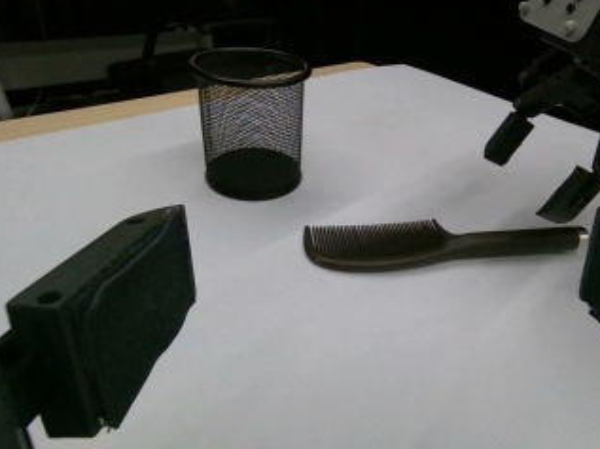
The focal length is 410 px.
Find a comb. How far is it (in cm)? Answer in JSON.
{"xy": [434, 245], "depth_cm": 30.4}
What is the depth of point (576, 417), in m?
0.214
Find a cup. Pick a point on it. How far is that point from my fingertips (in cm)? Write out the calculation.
Where the fingertips would meet: at (397, 229), depth ≈ 11.2 cm
Cup: at (248, 120), depth ≈ 29.6 cm
Forward = object depth - fingertip depth = 29.6 - 11.2 = 18.4 cm
Right of the fingertips ≈ -9.1 cm
Down from the fingertips ≈ -7.5 cm
Straight-line distance = √(forward² + right² + down²) = √(18.4² + (-9.1)² + (-7.5)²) = 21.9 cm
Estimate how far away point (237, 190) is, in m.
0.332
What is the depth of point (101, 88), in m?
1.876
